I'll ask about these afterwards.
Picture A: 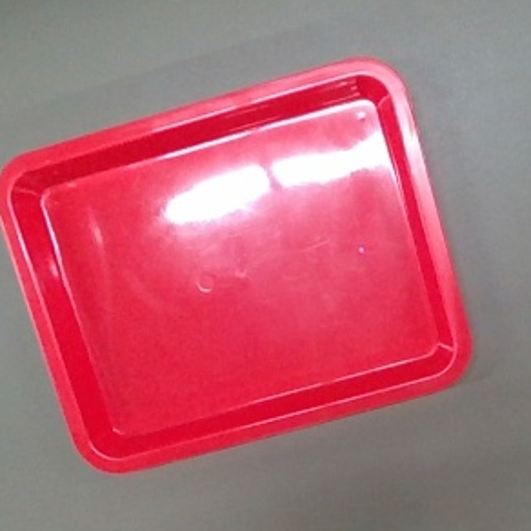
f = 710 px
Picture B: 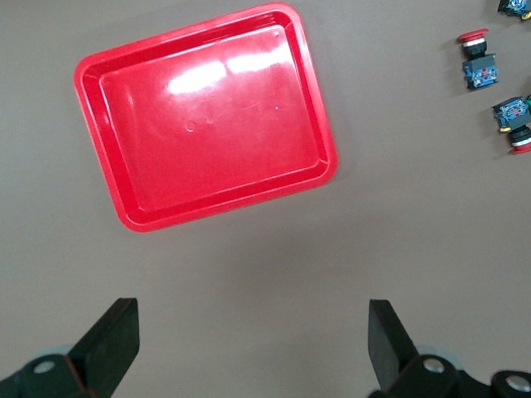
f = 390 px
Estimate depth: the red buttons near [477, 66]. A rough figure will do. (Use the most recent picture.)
54 centimeters

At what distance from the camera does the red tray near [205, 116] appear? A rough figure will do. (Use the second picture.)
58 centimeters

